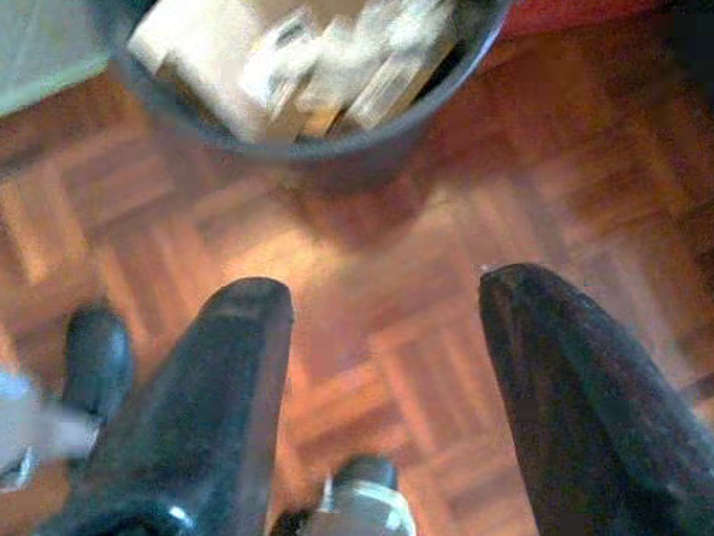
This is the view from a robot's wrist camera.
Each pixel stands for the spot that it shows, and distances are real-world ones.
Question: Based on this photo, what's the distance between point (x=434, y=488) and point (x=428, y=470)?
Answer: 2.0 centimetres.

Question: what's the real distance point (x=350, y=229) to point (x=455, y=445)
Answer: 26.7 centimetres.

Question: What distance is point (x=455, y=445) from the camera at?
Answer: 61.8 centimetres.

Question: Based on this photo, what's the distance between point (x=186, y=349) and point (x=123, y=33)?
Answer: 39.6 centimetres.

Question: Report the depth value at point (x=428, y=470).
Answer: 62.1 centimetres.

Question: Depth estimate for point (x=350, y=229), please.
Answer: 64.5 centimetres.

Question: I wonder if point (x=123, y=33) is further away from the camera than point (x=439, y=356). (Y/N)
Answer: N.

